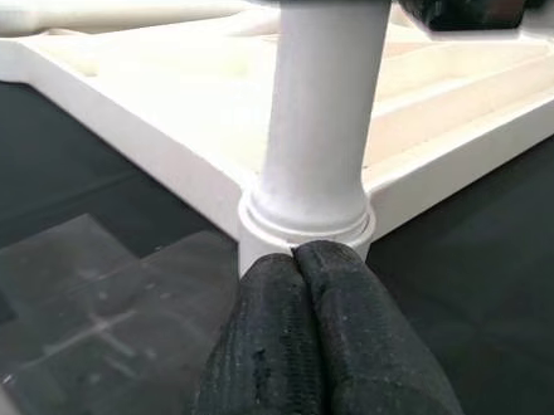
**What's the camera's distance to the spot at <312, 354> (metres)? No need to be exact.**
0.07m.

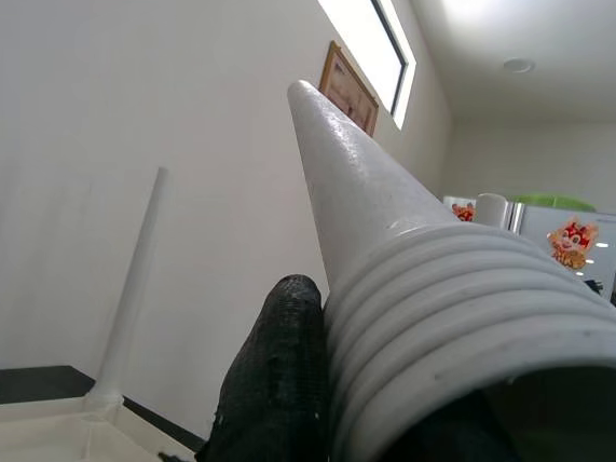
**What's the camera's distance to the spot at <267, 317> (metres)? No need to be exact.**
0.07m.

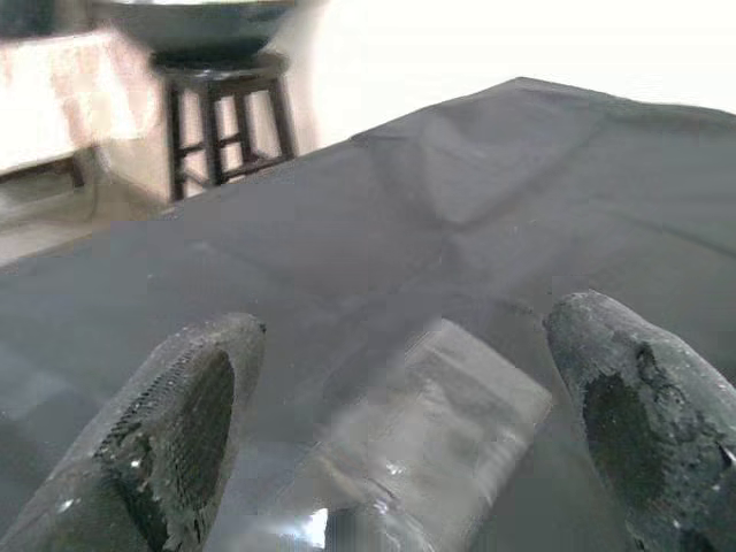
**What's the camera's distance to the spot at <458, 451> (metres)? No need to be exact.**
0.18m.

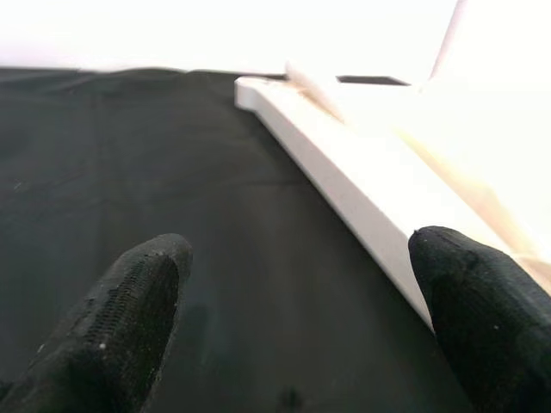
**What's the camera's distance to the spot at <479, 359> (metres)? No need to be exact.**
0.07m.

